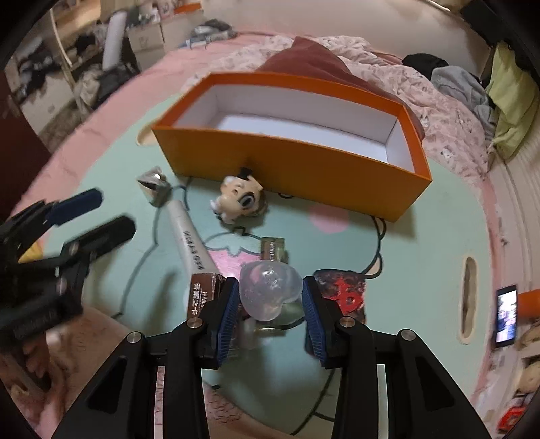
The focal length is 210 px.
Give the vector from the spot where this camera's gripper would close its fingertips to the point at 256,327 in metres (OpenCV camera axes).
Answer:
(-0.011, 0.036, 0.011)

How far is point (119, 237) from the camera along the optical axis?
0.104m

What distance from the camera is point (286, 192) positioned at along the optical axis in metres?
0.187

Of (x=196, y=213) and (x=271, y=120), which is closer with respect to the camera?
(x=196, y=213)

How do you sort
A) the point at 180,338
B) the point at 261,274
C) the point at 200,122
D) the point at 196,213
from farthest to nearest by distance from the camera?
the point at 200,122, the point at 196,213, the point at 261,274, the point at 180,338

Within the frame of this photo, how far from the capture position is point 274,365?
12.8 cm

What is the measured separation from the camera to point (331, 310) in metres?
0.082

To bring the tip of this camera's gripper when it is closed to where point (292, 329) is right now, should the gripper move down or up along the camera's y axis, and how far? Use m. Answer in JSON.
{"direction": "down", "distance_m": 0.037}

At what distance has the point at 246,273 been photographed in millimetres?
124

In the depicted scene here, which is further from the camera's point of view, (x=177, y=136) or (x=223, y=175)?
(x=223, y=175)

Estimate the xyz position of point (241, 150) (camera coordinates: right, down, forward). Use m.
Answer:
(-0.022, -0.061, 0.152)

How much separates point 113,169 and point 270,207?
0.228 metres

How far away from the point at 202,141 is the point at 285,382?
0.197 metres

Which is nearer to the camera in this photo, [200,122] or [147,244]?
[147,244]

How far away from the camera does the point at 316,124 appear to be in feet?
0.783

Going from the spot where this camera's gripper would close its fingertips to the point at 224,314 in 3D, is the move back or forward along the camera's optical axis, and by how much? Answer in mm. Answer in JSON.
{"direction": "back", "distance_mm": 47}

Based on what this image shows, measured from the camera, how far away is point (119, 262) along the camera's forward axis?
16.1cm

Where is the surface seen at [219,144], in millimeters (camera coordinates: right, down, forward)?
(-40, -67, 151)

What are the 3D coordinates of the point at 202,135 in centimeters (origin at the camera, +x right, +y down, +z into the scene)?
(-5.3, -7.4, 14.7)

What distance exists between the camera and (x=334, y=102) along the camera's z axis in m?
0.202

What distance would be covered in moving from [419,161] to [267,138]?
5.16 inches

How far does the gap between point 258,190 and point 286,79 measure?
5.79 inches

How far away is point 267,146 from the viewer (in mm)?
142

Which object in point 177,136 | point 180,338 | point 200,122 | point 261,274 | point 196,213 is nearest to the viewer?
point 180,338

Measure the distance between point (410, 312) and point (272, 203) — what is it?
0.161 metres

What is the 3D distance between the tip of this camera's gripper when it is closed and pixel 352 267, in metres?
0.075

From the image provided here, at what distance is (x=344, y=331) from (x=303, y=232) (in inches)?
4.45
